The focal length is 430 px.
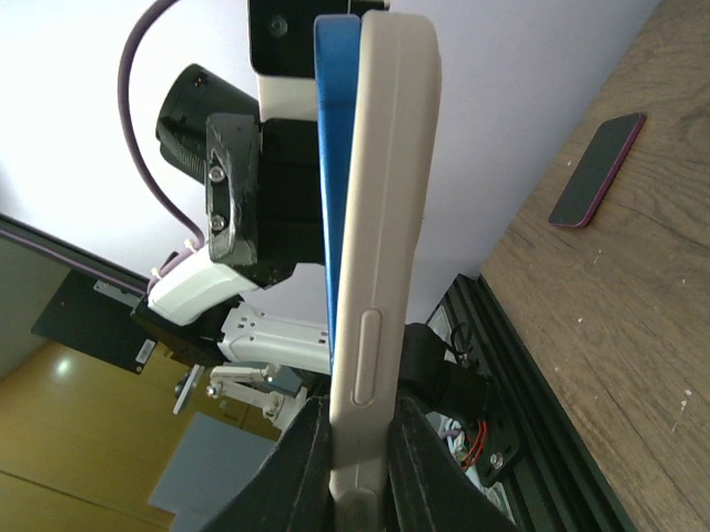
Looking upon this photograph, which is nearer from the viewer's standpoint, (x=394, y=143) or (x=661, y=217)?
(x=394, y=143)

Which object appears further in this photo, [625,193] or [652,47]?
[652,47]

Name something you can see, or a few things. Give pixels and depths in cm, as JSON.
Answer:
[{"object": "phone", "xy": [330, 145], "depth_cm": 7.6}, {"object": "case", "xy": [372, 222], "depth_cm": 6.5}]

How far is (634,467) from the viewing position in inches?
12.42

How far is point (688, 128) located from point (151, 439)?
380.7cm

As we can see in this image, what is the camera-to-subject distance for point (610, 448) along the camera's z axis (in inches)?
13.38

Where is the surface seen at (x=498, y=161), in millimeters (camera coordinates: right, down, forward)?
(241, -173, 714)

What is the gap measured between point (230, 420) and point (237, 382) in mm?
2404

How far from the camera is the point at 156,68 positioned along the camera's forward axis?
2.088 ft

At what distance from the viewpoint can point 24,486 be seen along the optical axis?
3042 mm

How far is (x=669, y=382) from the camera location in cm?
31.9

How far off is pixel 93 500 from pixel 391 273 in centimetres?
396.0

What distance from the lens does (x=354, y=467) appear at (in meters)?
0.078

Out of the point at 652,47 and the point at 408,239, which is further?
the point at 652,47

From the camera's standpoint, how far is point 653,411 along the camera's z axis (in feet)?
1.049

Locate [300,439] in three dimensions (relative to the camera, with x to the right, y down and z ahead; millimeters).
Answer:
(-9, 29, 72)

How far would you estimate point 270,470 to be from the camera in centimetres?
6.3

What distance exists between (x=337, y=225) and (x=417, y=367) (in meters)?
0.415
